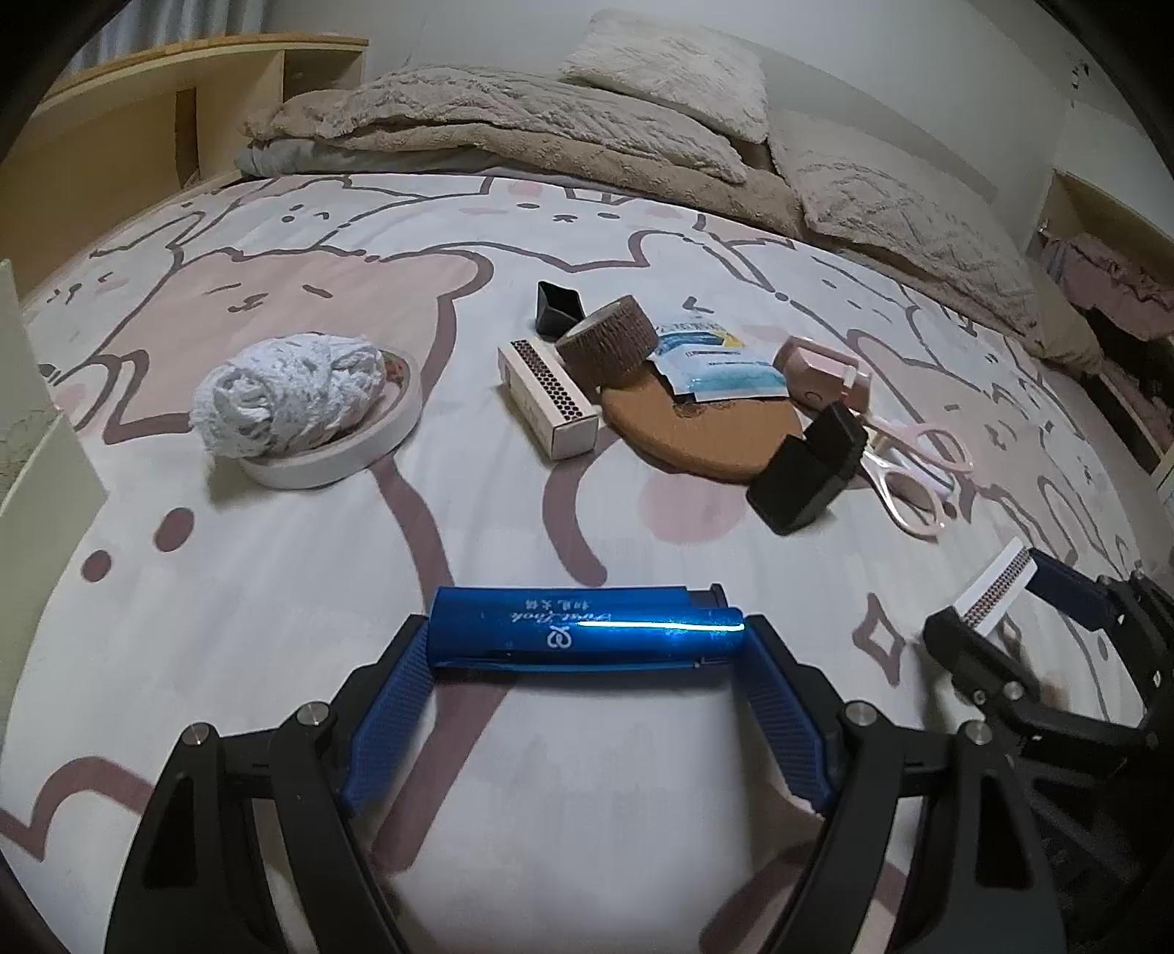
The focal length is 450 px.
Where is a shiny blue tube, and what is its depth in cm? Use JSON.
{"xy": [642, 627], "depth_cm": 10.6}
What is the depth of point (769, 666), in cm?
8.8
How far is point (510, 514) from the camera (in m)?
0.147
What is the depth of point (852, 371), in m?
0.190
